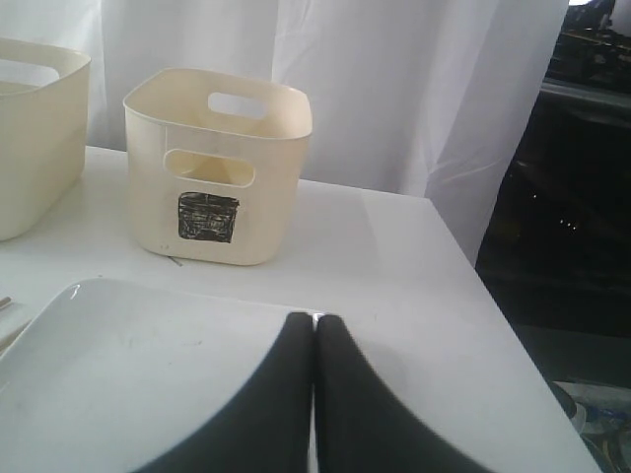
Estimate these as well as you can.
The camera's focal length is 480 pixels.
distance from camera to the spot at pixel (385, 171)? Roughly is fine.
83 centimeters
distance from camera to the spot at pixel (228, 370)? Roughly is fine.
39 centimeters
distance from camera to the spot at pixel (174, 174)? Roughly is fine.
45 centimeters
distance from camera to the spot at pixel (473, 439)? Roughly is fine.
37 centimeters
